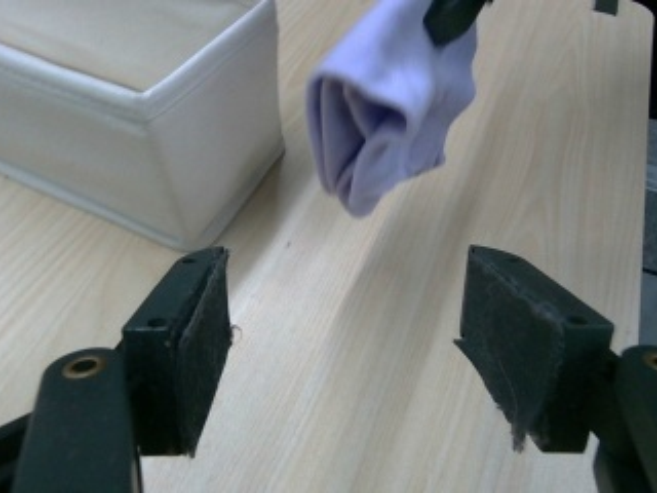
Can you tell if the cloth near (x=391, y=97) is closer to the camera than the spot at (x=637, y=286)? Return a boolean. True
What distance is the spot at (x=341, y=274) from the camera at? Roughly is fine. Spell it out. Twenty-five centimetres
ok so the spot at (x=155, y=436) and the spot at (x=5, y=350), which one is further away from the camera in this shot The spot at (x=5, y=350)
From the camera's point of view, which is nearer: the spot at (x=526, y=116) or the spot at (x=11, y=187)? The spot at (x=11, y=187)
